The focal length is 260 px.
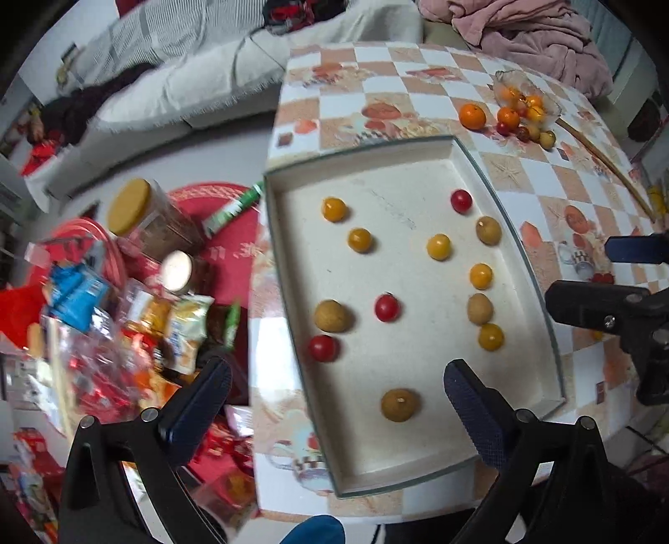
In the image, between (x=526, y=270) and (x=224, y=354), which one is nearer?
(x=526, y=270)

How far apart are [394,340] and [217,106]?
42.08 inches

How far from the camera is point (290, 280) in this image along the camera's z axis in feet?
0.734

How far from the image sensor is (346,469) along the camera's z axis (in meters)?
0.177

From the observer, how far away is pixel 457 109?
11.22 inches

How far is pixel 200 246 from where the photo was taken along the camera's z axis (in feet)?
1.539

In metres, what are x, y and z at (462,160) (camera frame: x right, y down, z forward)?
(0.136, -0.136, 0.233)

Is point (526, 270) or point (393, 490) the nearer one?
point (393, 490)

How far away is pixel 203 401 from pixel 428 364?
0.567 feet

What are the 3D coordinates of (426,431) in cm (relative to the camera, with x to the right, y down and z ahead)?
(7.5, 12.1, 18.2)

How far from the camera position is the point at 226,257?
0.467 m

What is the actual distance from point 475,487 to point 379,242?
0.822ft

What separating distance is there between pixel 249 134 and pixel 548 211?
123.5 cm

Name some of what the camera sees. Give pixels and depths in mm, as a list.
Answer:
- longan (331,316): 193 mm

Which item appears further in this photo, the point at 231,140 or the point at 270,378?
the point at 231,140

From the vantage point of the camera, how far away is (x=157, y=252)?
1.262 feet

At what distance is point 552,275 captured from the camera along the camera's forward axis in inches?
8.23

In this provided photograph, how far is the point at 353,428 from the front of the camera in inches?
7.43
